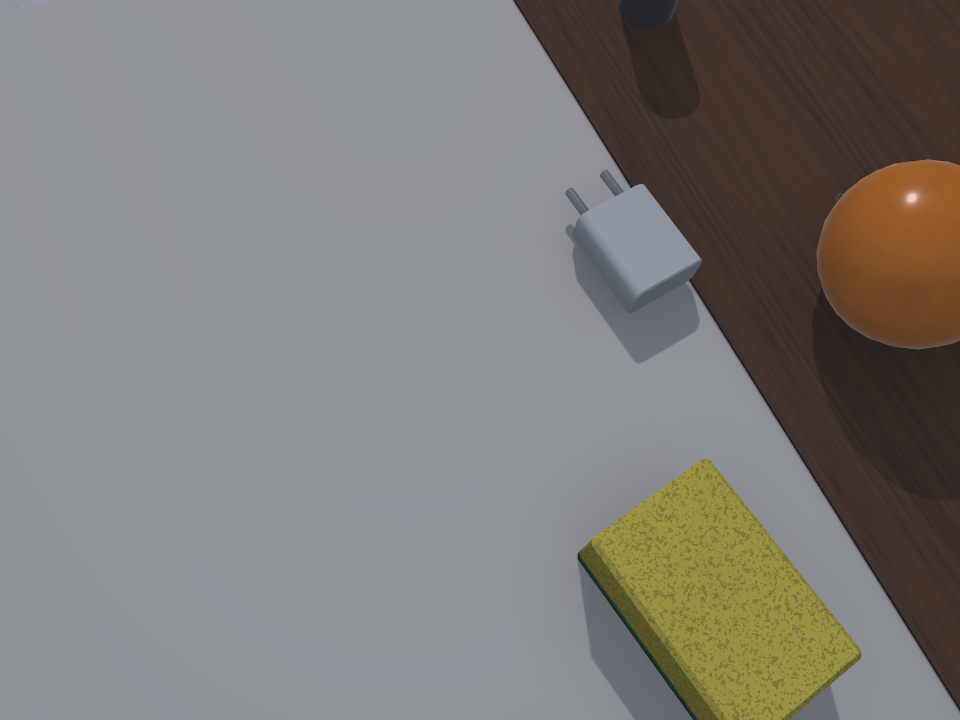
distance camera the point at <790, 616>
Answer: About 316 mm.
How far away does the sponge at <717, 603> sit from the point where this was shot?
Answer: About 316 mm.
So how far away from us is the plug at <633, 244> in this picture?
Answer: About 380 mm.
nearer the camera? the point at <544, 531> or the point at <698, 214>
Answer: The point at <544, 531>.
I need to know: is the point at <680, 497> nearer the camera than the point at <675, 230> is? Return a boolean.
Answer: True
